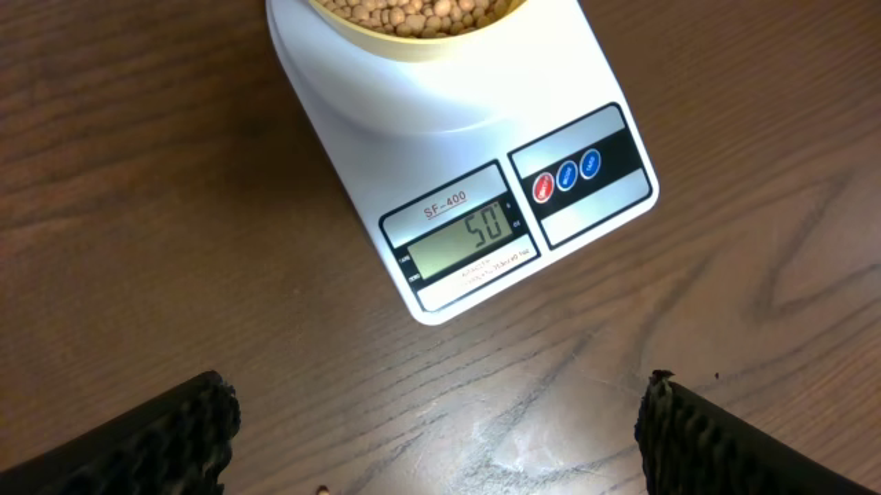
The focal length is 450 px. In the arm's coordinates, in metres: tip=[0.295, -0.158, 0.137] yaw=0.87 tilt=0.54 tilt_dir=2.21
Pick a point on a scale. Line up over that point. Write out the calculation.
Scale: at (485, 149)
Where the gripper would land: (405, 330)
Offset right in the image ≈ 0.037 m
Offset up in the image ≈ 0.093 m
Image right, in the arm's axes = (cos(yaw), sin(yaw)) = (cos(0.87), sin(0.87)) = (0.645, 0.764)
Image up, in the arm's axes = (-sin(yaw), cos(yaw)) = (-0.764, 0.645)
Move = offset right × image right + offset up × image up = 0.037 × (0.645, 0.764) + 0.093 × (-0.764, 0.645) = (-0.047, 0.088) m
Target = tip + move = (0.295, -0.158) + (-0.047, 0.088) = (0.248, -0.070) m
Length of the move = √((-0.047)² + 0.088²) = 0.100 m
Already lined up (within 0.02 m)? 0.100 ≥ 0.02, so no
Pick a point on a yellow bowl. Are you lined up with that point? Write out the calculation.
Yellow bowl: at (399, 48)
Where the gripper would land: (405, 330)
Offset right in the image ≈ -0.009 m
Offset up in the image ≈ 0.117 m
Image right, in the arm's axes = (cos(yaw), sin(yaw)) = (cos(0.87), sin(0.87)) = (0.645, 0.764)
Image up, in the arm's axes = (-sin(yaw), cos(yaw)) = (-0.764, 0.645)
Move = offset right × image right + offset up × image up = -0.009 × (0.645, 0.764) + 0.117 × (-0.764, 0.645) = (-0.095, 0.069) m
Target = tip + move = (0.295, -0.158) + (-0.095, 0.069) = (0.200, -0.089) m
Length of the move = √((-0.095)² + 0.069²) = 0.117 m
Lined up (within 0.02 m)? 0.117 ≥ 0.02, so no
